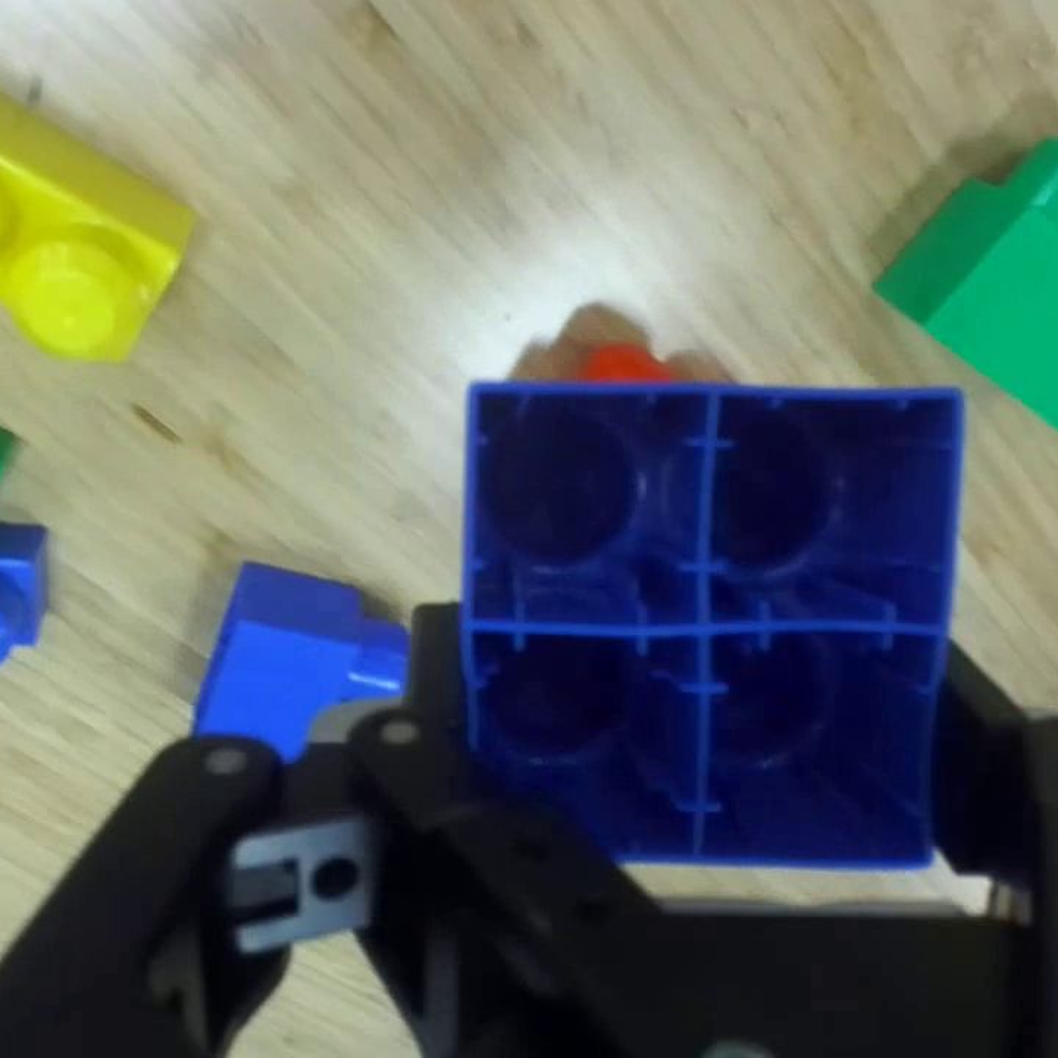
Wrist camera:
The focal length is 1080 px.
Does the blue block near <733, 751> measure less than 0.08 meters from side to side? Answer yes or no.
Answer: Yes
Which is further into the scene, the blue block near <733, 751> or the small blue brick near <301, 659>?
Answer: The small blue brick is more distant.
